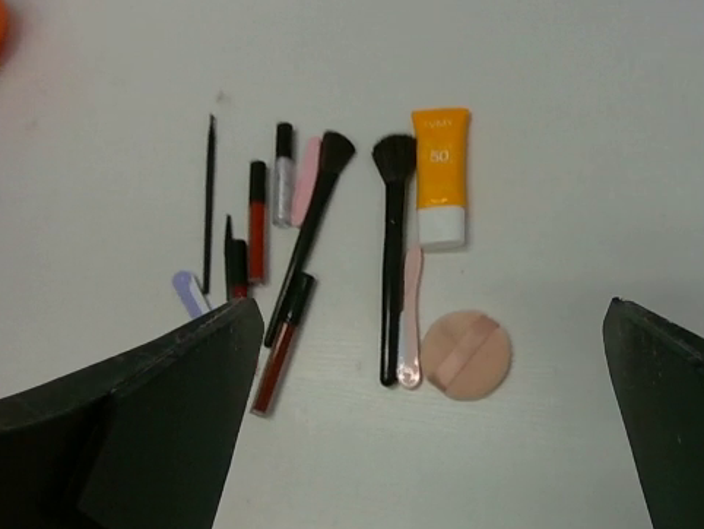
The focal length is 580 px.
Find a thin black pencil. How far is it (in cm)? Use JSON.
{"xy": [209, 198], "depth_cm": 46.5}
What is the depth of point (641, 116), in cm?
42.8
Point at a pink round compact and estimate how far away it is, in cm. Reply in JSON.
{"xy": [463, 354], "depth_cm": 37.7}
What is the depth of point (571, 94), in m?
0.44
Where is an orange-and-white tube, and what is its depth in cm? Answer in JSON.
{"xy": [440, 176], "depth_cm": 41.9}
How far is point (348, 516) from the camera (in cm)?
36.1
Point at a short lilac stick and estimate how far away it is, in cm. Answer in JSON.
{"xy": [189, 292], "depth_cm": 43.5}
